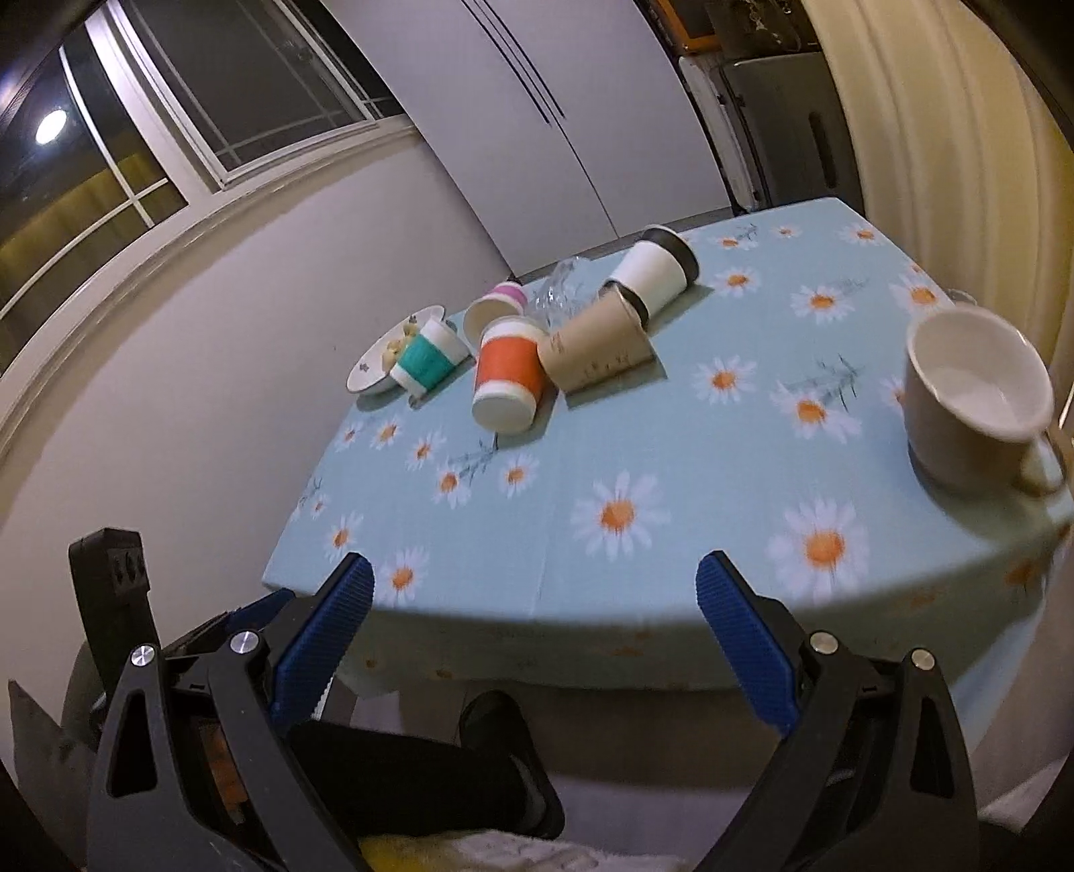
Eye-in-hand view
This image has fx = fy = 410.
**Question:** farther from camera: the paper cup near (509, 386) or the daisy-print cloth near (542, 555)?
**Answer:** the paper cup

**Question:** I'm curious how wide the paper cup near (509, 386) is.
**Answer:** roughly 6.1 cm

